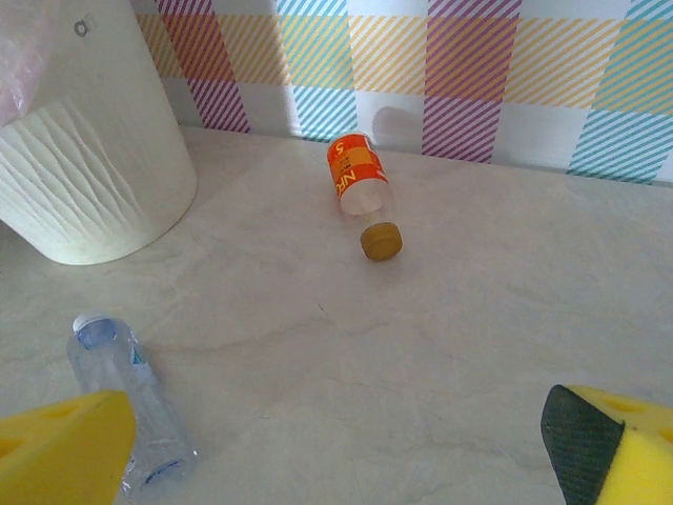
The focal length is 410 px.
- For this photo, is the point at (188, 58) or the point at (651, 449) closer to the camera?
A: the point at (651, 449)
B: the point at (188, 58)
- A: the point at (651, 449)
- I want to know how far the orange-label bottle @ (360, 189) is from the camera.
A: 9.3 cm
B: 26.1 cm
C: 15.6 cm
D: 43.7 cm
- D: 43.7 cm
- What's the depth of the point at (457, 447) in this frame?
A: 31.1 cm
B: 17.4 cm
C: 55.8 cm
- A: 31.1 cm
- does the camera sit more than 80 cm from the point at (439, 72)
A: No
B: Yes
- A: No
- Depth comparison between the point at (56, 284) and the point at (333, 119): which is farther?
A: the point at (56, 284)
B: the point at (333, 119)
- B: the point at (333, 119)
